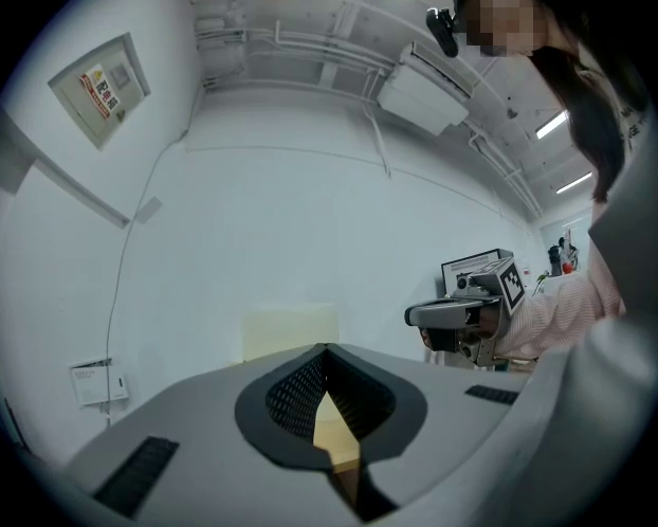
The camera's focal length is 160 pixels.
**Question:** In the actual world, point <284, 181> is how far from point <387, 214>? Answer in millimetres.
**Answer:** About 804 millimeters.

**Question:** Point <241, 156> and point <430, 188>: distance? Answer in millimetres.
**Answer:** About 1772 millimeters.

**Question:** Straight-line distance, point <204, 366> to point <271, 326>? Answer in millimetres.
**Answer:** About 721 millimeters.

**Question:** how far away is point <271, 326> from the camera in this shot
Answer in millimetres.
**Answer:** About 369 millimeters.

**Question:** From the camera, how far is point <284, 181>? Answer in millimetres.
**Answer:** About 1012 millimeters.

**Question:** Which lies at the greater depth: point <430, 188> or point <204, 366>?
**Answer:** Point <430, 188>.

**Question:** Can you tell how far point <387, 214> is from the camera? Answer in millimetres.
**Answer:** About 1166 millimeters.

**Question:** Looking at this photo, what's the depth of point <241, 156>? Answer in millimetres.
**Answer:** About 978 millimeters.

